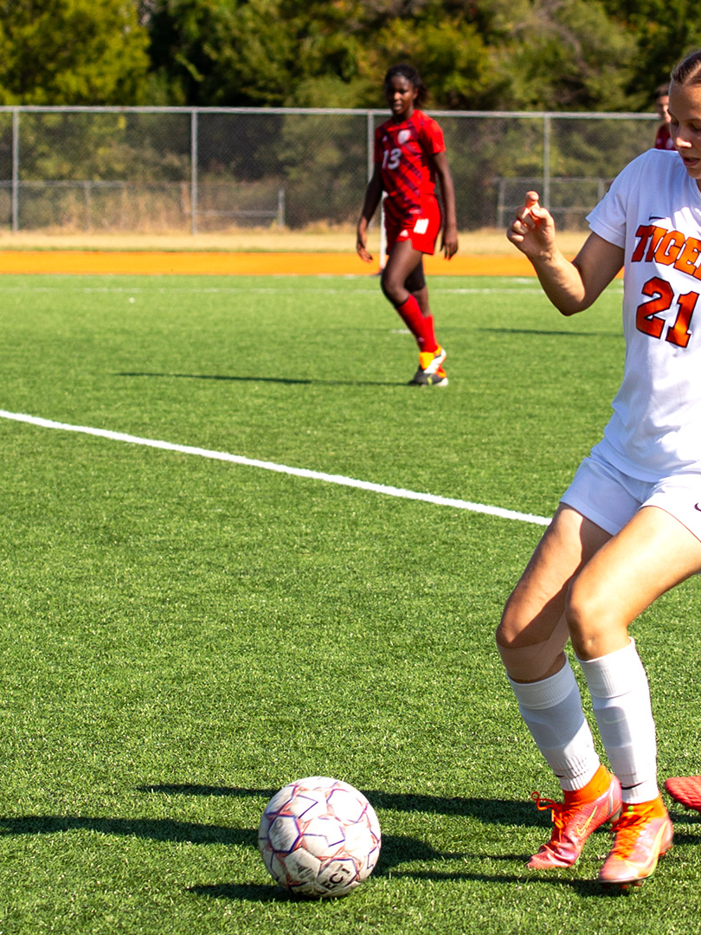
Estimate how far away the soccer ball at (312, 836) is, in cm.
696.9
